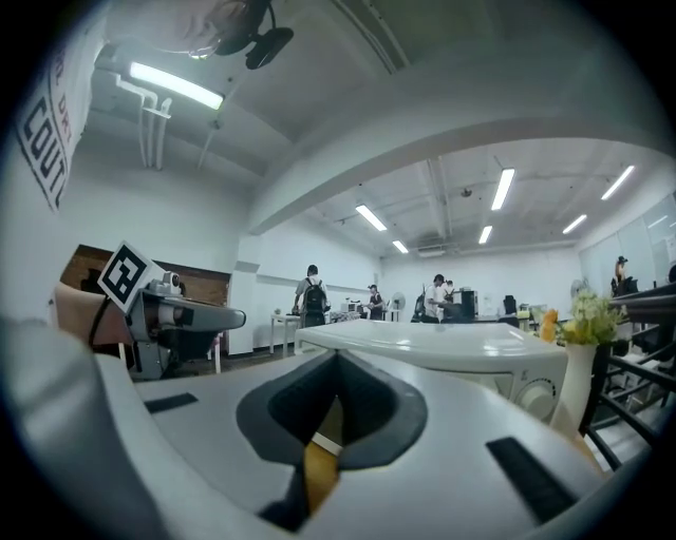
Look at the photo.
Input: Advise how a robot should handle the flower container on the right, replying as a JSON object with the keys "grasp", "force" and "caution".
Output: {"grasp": "around the body of the vase, below the flowers", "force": "gentle but secure", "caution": "keep it upright and avoid crushing the flowers or hitting the nearby appliance"}
Input: How far does the point at 454,353 sit from point 353,199? Give it in meters.
Output: 3.75
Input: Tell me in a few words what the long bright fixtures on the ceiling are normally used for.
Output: Lighting the room
Input: Which is closest to the camera between point 232,238 and the point at 454,353?
Output: point at 454,353
Input: What's the camera depth reading for point 243,225? Give it in meters.
Output: 2.54
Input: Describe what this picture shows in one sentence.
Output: A fisheye view from a gripper shows a white appliance with a knob beside a vase of flowers, in a large white room where several people stand in the background and another gripper-like device with a black-and-white marker sits on the left.
